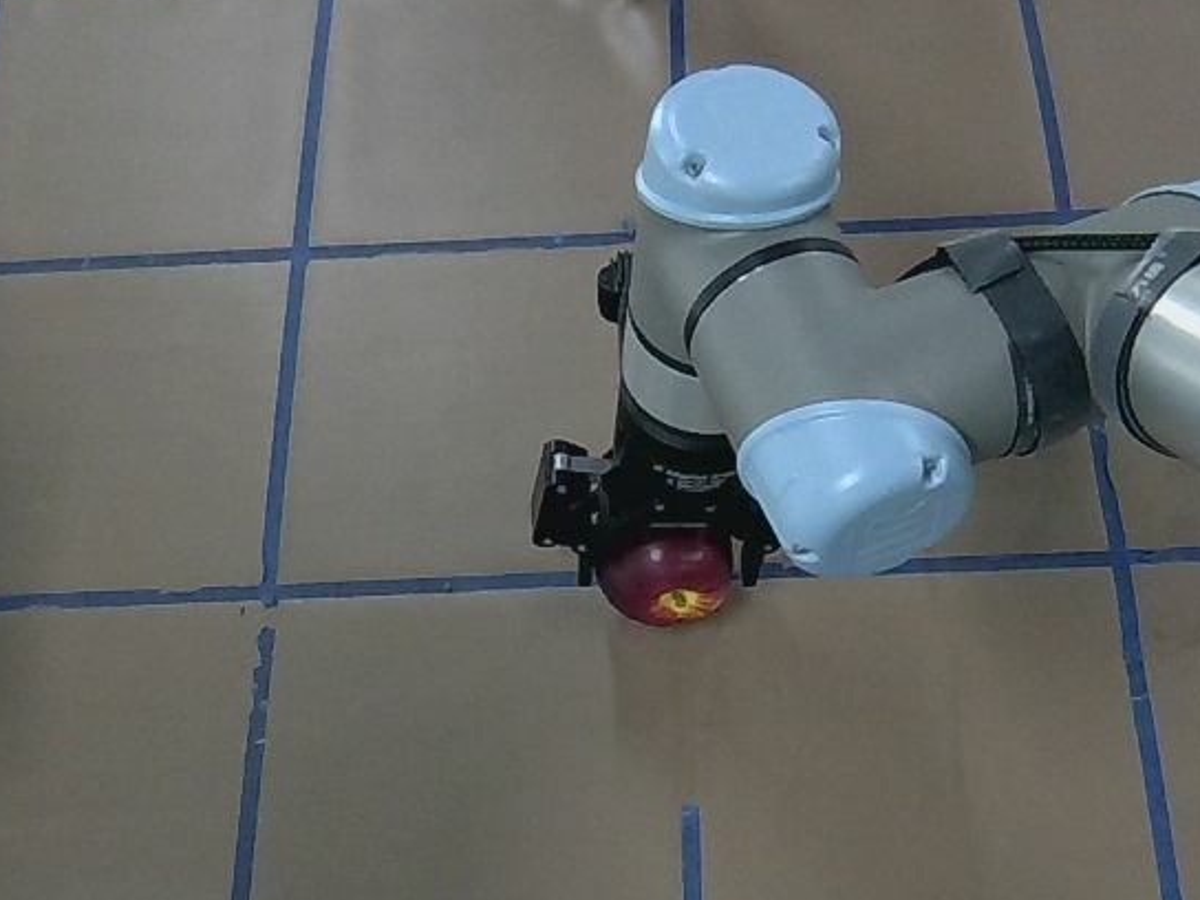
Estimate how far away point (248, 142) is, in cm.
103.6
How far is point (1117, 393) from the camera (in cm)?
54.9
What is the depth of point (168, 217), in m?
1.012
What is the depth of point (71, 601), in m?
0.901
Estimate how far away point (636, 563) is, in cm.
81.8
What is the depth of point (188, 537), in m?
0.910
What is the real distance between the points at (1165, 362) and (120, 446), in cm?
65.5
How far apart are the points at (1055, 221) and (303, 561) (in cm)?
51.1
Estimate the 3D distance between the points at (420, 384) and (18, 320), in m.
0.270
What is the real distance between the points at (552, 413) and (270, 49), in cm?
35.8
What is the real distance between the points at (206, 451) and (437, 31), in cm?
34.7
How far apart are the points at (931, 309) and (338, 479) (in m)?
0.468
